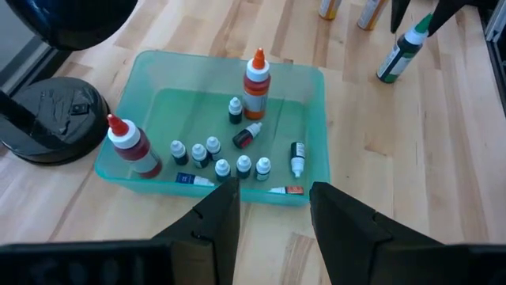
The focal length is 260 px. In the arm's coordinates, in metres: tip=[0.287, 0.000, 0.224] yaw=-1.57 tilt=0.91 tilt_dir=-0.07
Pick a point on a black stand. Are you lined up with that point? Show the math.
Black stand: at (53, 121)
Spot straight below the gripper: (246, 262)
Error right in the picture ≈ -0.260 m
Error up in the picture ≈ 0.160 m
Picture right, in the arm's axes = (cos(yaw), sin(yaw)) = (cos(-1.57), sin(-1.57)) = (0.001, -1.000)
Picture up, in the arm's axes = (-sin(yaw), cos(yaw)) = (1.000, 0.001)
Move = error right · picture right + error up · picture up = -0.260 · (0.001, -1.000) + 0.160 · (1.000, 0.001) = (0.160, 0.260) m
Goal = tip + move = (0.287, 0.000) + (0.160, 0.260) = (0.447, 0.260) m
Length of the move = √(0.160² + 0.260²) = 0.305 m
Lined up (within 0.02 m)? 0.305 ≥ 0.02, so no
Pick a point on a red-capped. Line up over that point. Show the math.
Red-capped: at (118, 126)
Spot straight below the gripper: (246, 262)
Error right in the picture ≈ -0.132 m
Error up in the picture ≈ 0.102 m
Picture right, in the arm's axes = (cos(yaw), sin(yaw)) = (cos(-1.57), sin(-1.57)) = (0.001, -1.000)
Picture up, in the arm's axes = (-sin(yaw), cos(yaw)) = (1.000, 0.001)
Move = error right · picture right + error up · picture up = -0.132 · (0.001, -1.000) + 0.102 · (1.000, 0.001) = (0.102, 0.132) m
Goal = tip + move = (0.287, 0.000) + (0.102, 0.132) = (0.389, 0.132) m
Length of the move = √(0.102² + 0.132²) = 0.167 m
Lined up before moving (within 0.02 m)? 0.167 ≥ 0.02, so no
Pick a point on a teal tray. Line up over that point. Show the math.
Teal tray: at (182, 87)
Spot straight below the gripper: (246, 262)
Error right in the picture ≈ -0.108 m
Error up in the picture ≈ 0.247 m
Picture right, in the arm's axes = (cos(yaw), sin(yaw)) = (cos(-1.57), sin(-1.57)) = (0.001, -1.000)
Picture up, in the arm's axes = (-sin(yaw), cos(yaw)) = (1.000, 0.001)
Move = error right · picture right + error up · picture up = -0.108 · (0.001, -1.000) + 0.247 · (1.000, 0.001) = (0.247, 0.108) m
Goal = tip + move = (0.287, 0.000) + (0.247, 0.108) = (0.534, 0.108) m
Length of the move = √(0.247² + 0.108²) = 0.270 m
Lined up before moving (within 0.02 m)? 0.270 ≥ 0.02, so no
